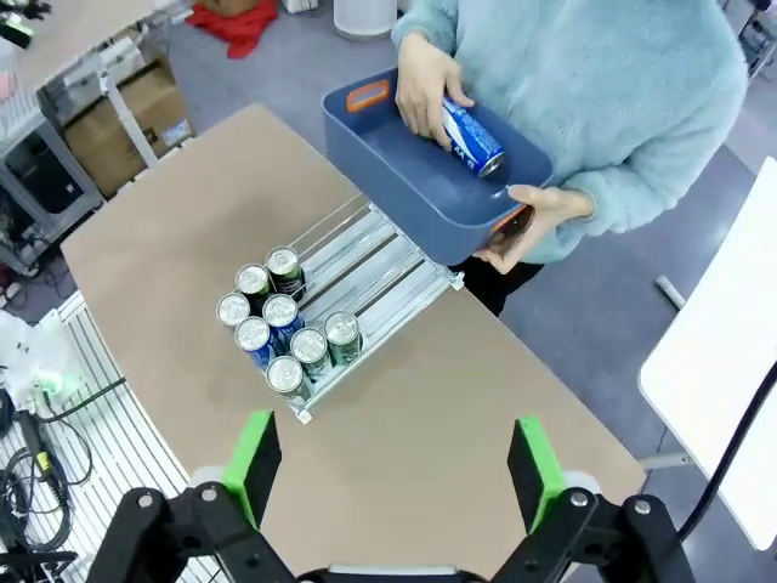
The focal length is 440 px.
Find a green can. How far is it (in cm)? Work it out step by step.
Location: (341, 327)
Edges: (328, 342), (360, 333)
Size in the image = √((360 - 328)² + (342 - 333)²) = 33 px
Physical size ≈ 4.6 cm
Depth = focal length · physical size / size in the image = 440 · 4.6 / 33 = 61.3 cm
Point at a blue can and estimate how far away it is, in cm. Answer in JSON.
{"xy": [474, 145], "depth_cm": 57.7}
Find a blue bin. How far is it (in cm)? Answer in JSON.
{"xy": [435, 219], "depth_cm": 49.9}
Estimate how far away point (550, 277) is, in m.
1.84
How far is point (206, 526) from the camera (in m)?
0.08
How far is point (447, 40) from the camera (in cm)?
61.3
